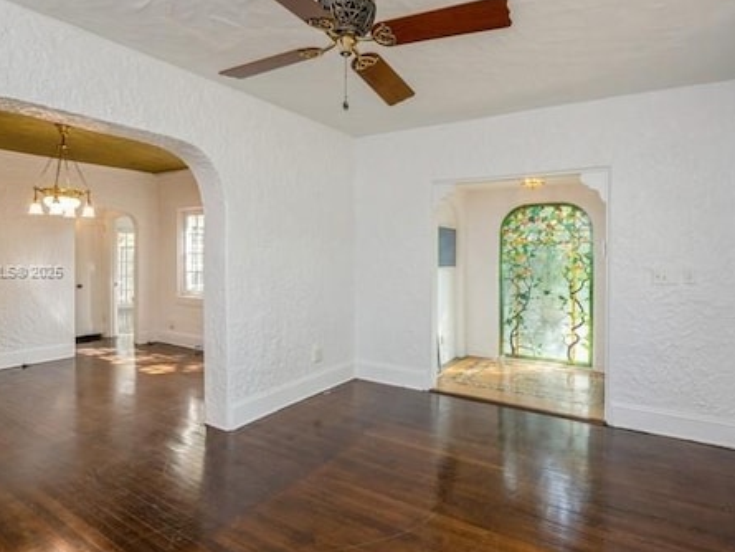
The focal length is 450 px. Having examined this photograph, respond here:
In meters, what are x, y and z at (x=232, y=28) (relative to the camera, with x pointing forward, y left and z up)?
(2.48, 0.74, 1.36)

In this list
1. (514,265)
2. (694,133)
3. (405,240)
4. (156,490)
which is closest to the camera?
(156,490)

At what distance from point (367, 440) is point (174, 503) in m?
1.34

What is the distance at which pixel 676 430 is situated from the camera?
3314 mm

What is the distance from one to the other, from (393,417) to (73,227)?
5128 millimetres

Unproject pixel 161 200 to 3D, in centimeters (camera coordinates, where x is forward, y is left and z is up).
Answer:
(706, 322, 117)

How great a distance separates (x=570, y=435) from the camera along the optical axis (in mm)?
3364

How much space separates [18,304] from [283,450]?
450cm

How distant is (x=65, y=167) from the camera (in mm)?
5946

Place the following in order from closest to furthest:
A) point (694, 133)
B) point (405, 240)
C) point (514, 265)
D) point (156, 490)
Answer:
point (156, 490) → point (694, 133) → point (405, 240) → point (514, 265)

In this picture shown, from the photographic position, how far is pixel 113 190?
21.2ft

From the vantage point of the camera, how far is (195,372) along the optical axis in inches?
206

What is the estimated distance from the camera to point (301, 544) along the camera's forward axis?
2.11 m

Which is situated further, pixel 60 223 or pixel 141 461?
pixel 60 223

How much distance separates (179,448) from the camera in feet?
10.4

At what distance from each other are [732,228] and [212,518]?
12.5 feet

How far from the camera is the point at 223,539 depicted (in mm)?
2153

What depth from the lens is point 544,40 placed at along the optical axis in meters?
2.55

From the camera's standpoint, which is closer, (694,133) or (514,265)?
(694,133)

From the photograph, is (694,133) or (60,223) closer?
(694,133)

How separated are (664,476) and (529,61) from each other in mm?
2719

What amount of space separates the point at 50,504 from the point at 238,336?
59.0 inches

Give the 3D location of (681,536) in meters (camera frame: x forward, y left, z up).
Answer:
(2.14, -1.52, -1.25)
